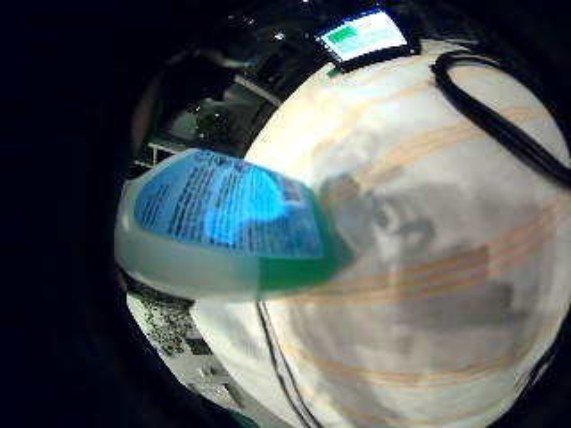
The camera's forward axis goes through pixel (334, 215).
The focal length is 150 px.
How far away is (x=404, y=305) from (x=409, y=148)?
10.2 cm

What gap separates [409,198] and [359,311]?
3.24 inches

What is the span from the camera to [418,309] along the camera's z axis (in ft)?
0.21

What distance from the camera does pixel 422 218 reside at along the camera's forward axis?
7.6cm

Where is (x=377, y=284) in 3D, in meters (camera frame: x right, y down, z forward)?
(0.028, 0.045, 0.086)

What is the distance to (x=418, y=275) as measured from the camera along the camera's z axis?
7.0 cm

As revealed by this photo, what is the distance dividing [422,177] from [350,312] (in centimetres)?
10.4

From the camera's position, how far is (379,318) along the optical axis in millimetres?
78

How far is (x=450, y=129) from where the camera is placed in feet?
0.22

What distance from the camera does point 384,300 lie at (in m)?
0.08

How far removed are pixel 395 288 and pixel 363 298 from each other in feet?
0.08

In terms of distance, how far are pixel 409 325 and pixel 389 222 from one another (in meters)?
0.07

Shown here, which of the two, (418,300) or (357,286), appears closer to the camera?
(418,300)

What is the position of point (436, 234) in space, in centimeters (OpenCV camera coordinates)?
(5.7, 1.1, 6.9)

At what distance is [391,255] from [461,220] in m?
0.05

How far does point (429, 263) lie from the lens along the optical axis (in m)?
0.07

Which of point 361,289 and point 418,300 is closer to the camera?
point 418,300

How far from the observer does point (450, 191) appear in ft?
0.22

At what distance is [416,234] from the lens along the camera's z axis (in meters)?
0.08

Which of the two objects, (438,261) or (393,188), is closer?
(438,261)

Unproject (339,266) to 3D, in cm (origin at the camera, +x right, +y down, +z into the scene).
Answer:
(0.4, 3.7, 10.2)
